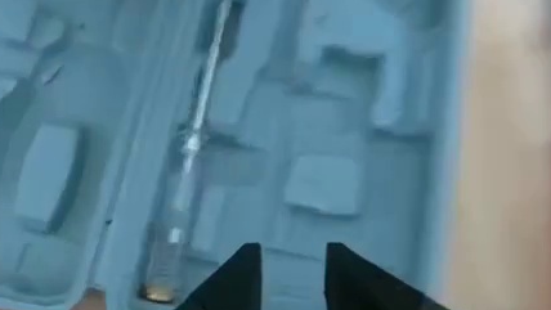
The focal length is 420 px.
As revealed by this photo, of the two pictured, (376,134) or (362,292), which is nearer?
(362,292)

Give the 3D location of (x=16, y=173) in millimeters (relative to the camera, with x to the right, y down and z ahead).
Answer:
(-121, 8, 187)

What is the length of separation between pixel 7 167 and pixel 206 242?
0.102 m

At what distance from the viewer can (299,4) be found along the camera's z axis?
0.212 m

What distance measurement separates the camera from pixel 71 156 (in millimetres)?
182

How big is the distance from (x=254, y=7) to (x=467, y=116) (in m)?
0.116

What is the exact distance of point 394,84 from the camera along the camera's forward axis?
0.196 meters

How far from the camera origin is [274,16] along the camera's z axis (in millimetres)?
209

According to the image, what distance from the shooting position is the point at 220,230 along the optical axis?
17.8cm

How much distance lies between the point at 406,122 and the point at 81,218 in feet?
0.499

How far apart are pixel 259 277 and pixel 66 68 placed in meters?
0.171

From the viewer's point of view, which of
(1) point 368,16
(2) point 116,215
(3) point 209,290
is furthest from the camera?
(1) point 368,16

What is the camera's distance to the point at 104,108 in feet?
0.646

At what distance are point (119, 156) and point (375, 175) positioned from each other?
113 mm

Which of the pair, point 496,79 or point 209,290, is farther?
point 496,79

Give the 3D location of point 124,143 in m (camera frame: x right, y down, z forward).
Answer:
(-0.068, -0.005, 0.183)

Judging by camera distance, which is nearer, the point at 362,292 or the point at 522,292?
the point at 362,292

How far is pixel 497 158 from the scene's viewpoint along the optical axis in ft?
0.658

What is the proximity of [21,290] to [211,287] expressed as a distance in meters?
0.142

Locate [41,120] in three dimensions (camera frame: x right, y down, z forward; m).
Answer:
(-0.112, -0.017, 0.195)

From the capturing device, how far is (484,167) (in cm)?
19.9

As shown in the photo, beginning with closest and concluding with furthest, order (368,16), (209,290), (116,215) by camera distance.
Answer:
(209,290) < (116,215) < (368,16)

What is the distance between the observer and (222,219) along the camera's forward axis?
7.07 inches
